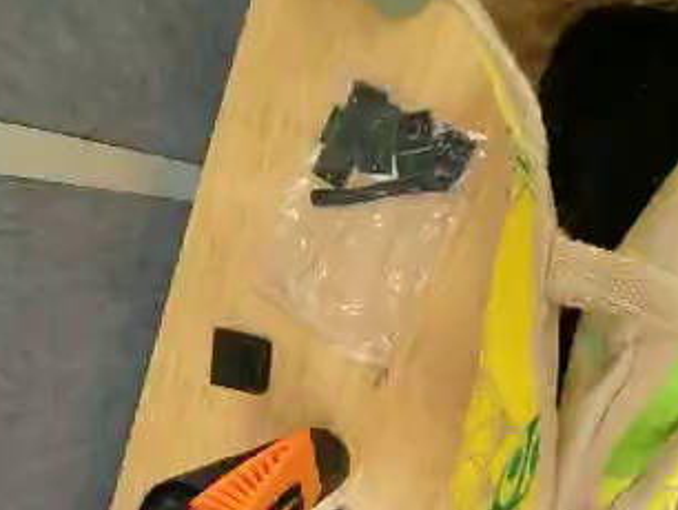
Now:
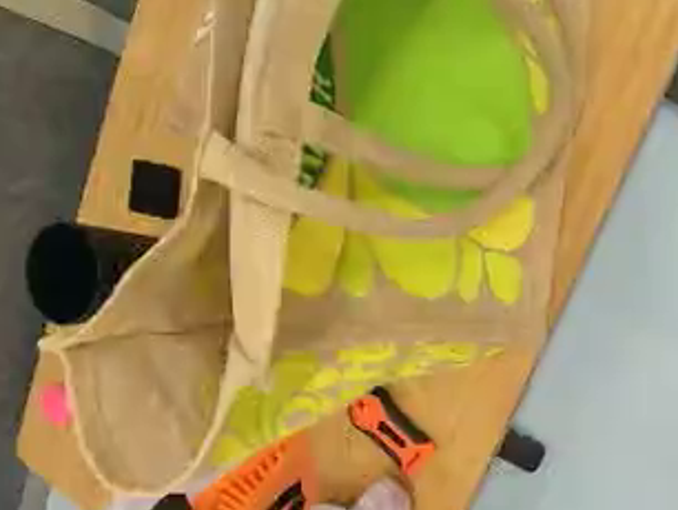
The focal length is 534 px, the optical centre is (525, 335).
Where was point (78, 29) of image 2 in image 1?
[140, 186]
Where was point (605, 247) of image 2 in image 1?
hidden
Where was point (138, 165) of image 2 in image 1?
[220, 333]
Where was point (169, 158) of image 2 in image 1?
[259, 328]
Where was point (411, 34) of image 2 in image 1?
hidden
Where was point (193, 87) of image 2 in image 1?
[282, 252]
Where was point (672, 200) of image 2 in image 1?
out of view
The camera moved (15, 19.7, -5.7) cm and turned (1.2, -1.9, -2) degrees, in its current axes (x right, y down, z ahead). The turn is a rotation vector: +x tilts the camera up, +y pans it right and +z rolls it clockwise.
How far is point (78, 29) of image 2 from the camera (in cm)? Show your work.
In image 1: (140, 186)
Lens distortion: too large to triangulate
Depth ≈ 58.8 cm
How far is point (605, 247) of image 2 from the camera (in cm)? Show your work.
In image 1: hidden, so can't triangulate
Depth ≈ 117.3 cm
